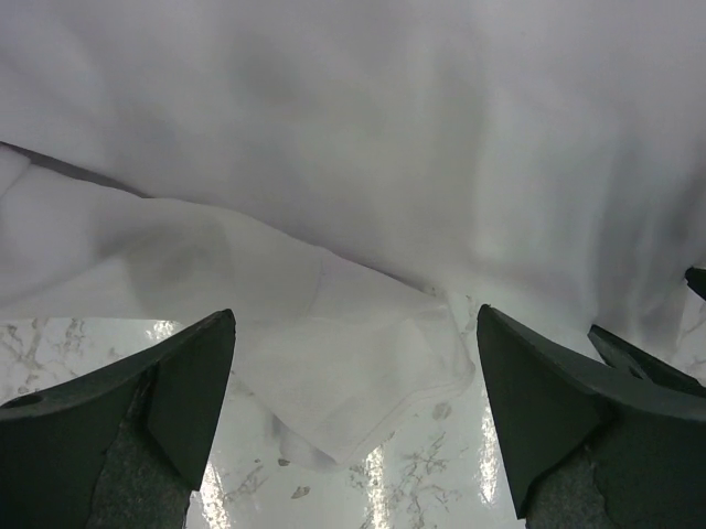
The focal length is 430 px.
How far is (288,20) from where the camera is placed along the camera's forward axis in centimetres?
17.0

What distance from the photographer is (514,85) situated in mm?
207

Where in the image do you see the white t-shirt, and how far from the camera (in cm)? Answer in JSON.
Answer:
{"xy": [364, 143], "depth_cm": 19.4}

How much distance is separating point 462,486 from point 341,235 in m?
0.19

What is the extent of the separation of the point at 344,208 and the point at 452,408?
0.460 ft

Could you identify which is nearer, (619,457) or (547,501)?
(619,457)

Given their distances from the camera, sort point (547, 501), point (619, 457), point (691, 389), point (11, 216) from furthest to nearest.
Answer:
point (691, 389), point (11, 216), point (547, 501), point (619, 457)

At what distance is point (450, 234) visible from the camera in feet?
0.72

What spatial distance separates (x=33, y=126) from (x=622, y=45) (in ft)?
0.88

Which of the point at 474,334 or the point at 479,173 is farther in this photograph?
the point at 474,334

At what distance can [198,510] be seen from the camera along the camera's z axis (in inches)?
8.88

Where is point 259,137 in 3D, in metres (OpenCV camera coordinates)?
(-0.041, -0.054, 0.180)

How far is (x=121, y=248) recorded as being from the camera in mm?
176

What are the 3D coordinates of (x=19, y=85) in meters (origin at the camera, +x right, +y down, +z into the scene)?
(-0.119, -0.064, 0.150)

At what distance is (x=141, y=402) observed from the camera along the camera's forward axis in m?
0.09

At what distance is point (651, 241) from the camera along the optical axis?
26.6 cm

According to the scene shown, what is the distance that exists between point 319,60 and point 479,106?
3.10 inches

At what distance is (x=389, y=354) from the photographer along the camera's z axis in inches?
8.93
